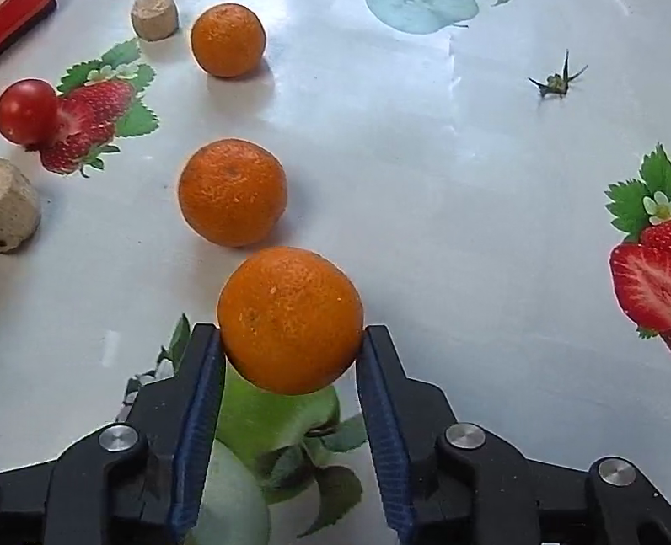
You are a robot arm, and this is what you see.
The depth of the point at (461, 482) is 77mm.
Relative to the camera, the point at (289, 134) sits at a depth of 203mm.
From the viewpoint of this photo, the point at (437, 414) is 90mm away.
The distance between the lens and the point at (415, 452) is 80mm.
